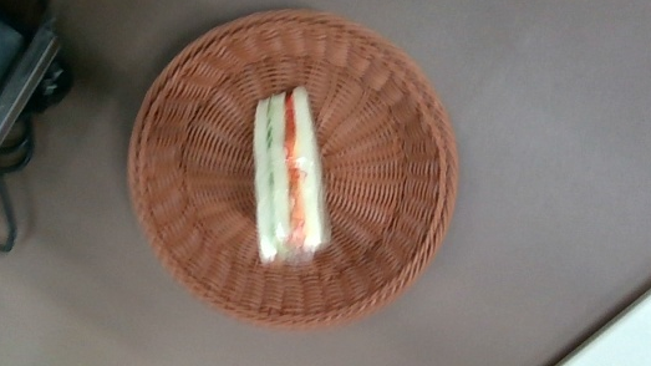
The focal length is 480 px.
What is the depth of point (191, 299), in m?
0.551
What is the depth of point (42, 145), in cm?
50.0
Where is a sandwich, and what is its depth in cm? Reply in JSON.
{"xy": [286, 174], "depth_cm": 39.4}
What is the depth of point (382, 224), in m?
0.485
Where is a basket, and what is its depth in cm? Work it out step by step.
Location: (177, 152)
Endpoints: (153, 82), (433, 255)
Size in the image = √((433 − 153)² + (255 − 82)²) = 329 px
True size ≈ 29.3 cm
Depth = focal length × true size / size in the image = 480 × 29.3 / 329 = 42.7 cm
